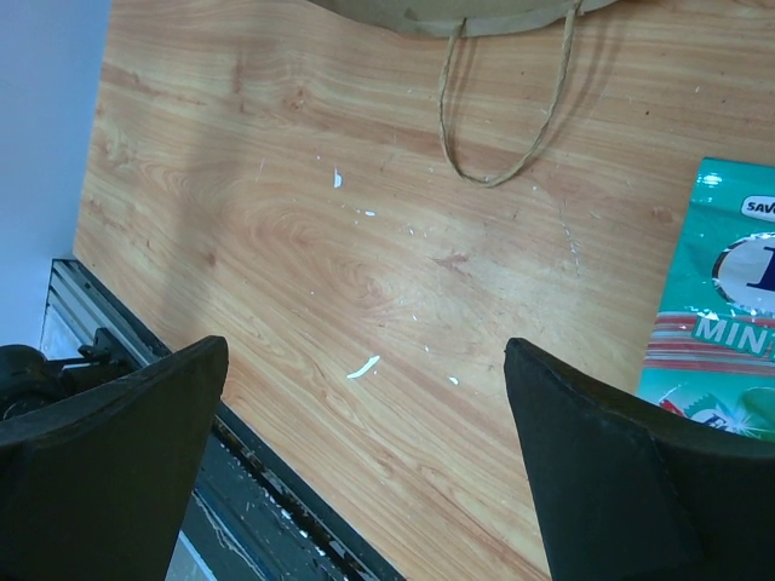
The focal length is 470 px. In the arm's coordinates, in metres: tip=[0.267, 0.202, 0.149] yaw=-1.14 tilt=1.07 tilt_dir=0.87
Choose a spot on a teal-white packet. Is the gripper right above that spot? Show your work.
Teal-white packet: pixel (715, 303)
Where the gripper would land: (524, 334)
Error right in the image ≈ 0.087 m
Error up in the image ≈ 0.016 m
Image right, in the arm's axes = (cos(yaw), sin(yaw)) = (cos(-1.14), sin(-1.14)) = (0.418, -0.909)
Image up, in the arm's axes = (-sin(yaw), cos(yaw)) = (0.909, 0.418)
Move = error right * image right + error up * image up = 0.087 * (0.418, -0.909) + 0.016 * (0.909, 0.418) = (0.051, -0.072) m
Goal = tip + move = (0.267, 0.202) + (0.051, -0.072) = (0.318, 0.130) m
Distance to move = sqrt(0.051^2 + (-0.072)^2) = 0.088 m
Lined up (within 0.02 m)? 0.088 >= 0.02, so no
